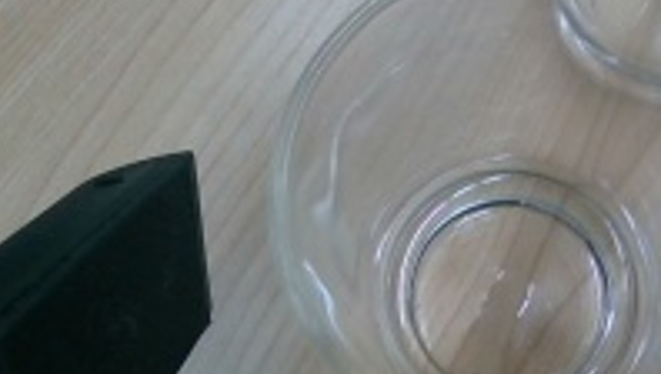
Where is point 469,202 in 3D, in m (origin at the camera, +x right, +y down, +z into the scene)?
(0.034, 0.004, 0.176)

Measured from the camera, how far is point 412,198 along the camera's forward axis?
6.72 inches

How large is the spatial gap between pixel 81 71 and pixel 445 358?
0.403 ft

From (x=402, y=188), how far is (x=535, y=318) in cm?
4.4

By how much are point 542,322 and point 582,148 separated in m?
0.043

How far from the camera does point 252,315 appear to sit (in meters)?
0.179

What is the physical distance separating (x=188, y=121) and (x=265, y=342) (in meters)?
0.062

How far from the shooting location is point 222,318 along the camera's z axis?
18.0 cm

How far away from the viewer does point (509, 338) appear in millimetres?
165

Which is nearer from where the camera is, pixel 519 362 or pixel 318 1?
pixel 519 362

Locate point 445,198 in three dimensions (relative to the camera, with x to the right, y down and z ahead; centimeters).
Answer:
(2.8, 0.3, 17.5)

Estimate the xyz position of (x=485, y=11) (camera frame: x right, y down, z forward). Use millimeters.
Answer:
(26, -30, 120)

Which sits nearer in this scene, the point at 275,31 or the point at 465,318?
the point at 465,318

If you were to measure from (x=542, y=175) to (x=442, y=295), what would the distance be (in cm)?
3.8

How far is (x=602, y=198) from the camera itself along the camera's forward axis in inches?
6.63

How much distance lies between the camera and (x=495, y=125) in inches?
6.48

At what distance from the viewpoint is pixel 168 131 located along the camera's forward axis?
0.198 metres

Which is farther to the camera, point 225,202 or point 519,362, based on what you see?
point 225,202

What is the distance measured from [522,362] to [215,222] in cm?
8.2

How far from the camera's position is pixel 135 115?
0.662 ft

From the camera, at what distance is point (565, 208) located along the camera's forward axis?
171 millimetres
